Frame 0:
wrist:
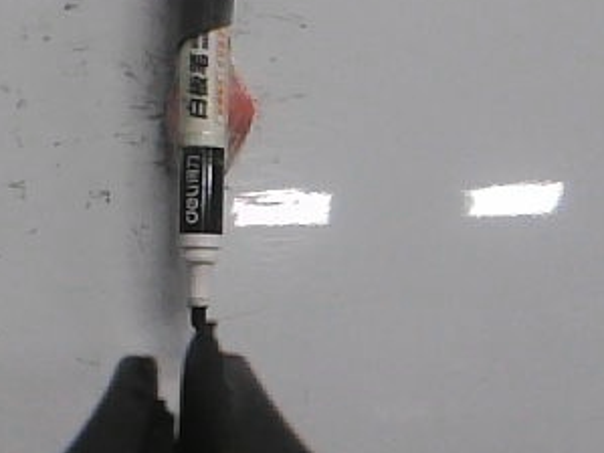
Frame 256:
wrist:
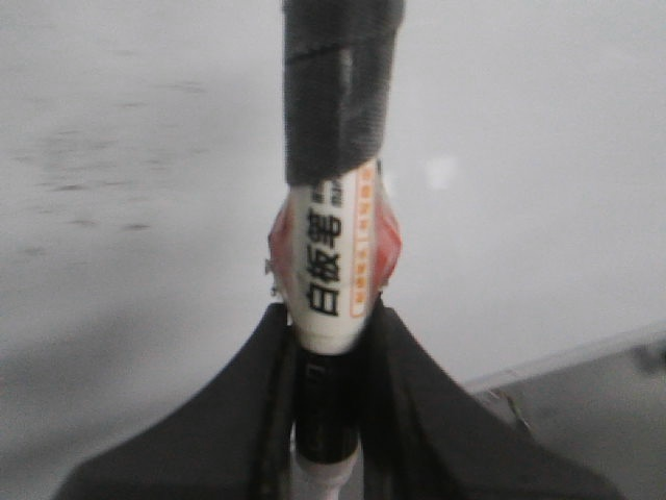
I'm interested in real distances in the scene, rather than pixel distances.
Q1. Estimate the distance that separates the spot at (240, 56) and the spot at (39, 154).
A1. 0.080 m.

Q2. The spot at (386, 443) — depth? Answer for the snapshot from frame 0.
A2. 0.350 m.

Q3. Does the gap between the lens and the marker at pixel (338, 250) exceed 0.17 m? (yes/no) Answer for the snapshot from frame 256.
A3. No.

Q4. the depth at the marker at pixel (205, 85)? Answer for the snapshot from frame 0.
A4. 0.314 m.

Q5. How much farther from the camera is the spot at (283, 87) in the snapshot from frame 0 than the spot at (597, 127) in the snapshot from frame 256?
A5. 0.076 m.

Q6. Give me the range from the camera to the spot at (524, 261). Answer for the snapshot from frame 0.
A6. 0.358 m.

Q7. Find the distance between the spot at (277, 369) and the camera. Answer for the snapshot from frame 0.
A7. 0.348 m.

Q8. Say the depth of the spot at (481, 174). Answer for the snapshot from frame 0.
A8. 0.357 m.

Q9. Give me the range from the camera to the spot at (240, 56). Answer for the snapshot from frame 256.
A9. 0.190 m.

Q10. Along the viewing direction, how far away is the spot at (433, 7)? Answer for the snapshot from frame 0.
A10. 0.356 m.

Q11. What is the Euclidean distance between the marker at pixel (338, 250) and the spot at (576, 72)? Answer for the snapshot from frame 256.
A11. 0.201 m.

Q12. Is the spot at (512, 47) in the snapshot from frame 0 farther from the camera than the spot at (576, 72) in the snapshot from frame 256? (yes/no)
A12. Yes.

